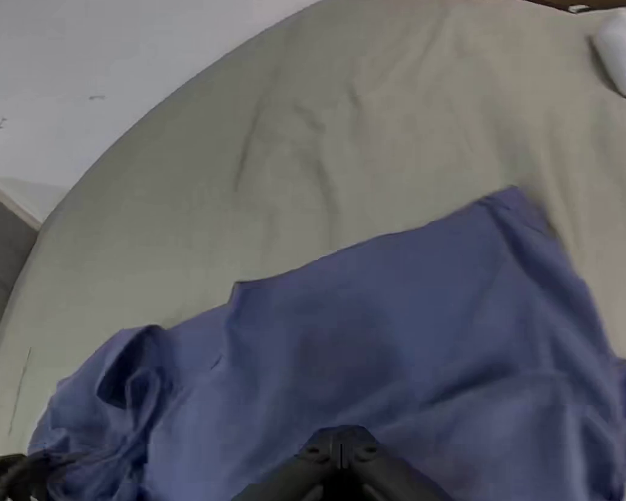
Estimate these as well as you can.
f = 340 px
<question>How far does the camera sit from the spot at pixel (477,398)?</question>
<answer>12.2 centimetres</answer>
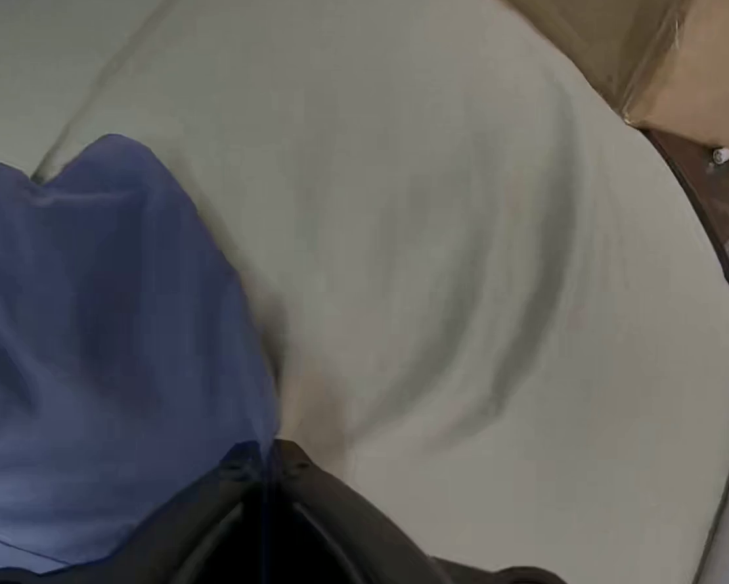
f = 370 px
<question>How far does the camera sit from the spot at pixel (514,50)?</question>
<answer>23.9 centimetres</answer>
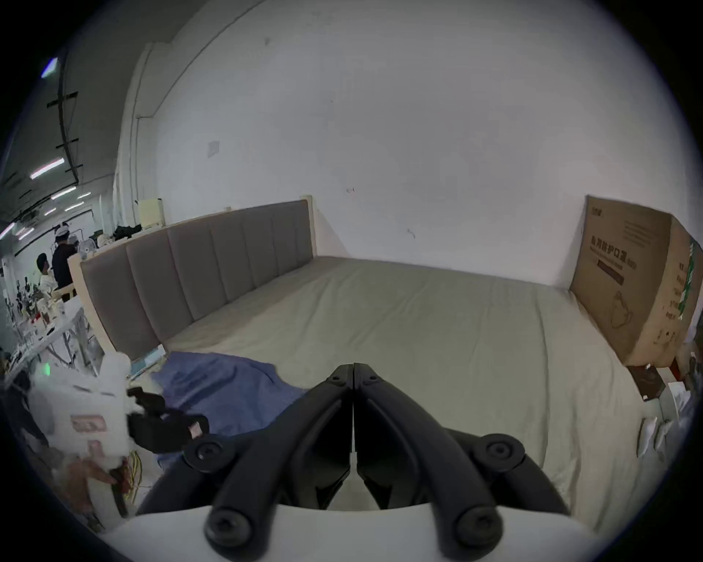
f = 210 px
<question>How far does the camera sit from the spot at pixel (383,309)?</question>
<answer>65.8 centimetres</answer>
